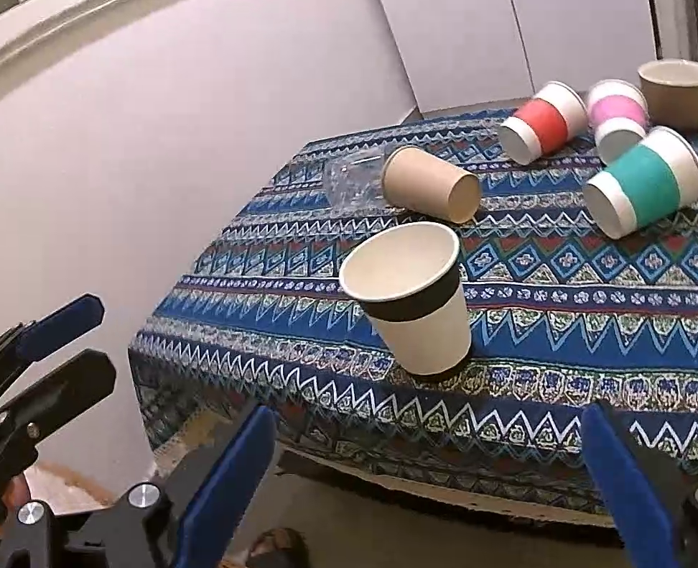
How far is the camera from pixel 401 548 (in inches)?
22.98

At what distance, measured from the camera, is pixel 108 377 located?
14.2cm

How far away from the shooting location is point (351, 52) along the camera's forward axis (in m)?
1.39

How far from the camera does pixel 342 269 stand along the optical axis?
27.5 cm

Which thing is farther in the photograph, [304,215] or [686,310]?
[304,215]

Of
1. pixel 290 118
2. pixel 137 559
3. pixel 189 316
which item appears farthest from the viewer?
pixel 290 118

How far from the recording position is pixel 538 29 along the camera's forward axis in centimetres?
128.0

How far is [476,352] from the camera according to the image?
294mm

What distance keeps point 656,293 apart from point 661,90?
268mm

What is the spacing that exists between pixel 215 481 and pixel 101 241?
2.741 feet

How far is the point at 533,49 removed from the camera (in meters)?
1.34

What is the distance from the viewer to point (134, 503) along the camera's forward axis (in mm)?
73

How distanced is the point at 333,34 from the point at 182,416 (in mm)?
1259

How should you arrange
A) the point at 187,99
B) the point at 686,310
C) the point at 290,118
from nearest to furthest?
1. the point at 686,310
2. the point at 187,99
3. the point at 290,118

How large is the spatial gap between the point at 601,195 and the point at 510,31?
140.2 centimetres

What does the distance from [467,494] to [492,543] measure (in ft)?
0.95

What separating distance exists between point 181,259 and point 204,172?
0.21 meters

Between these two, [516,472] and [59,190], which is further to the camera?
[59,190]

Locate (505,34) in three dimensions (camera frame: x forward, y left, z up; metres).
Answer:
(1.353, -0.536, 0.921)

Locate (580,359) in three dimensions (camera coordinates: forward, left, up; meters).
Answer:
(0.252, -0.147, -0.049)

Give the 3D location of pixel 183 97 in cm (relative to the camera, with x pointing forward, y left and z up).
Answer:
(89.6, 39.2, 41.9)

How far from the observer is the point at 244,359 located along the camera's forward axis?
39.2 centimetres

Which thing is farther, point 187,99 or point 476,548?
point 187,99
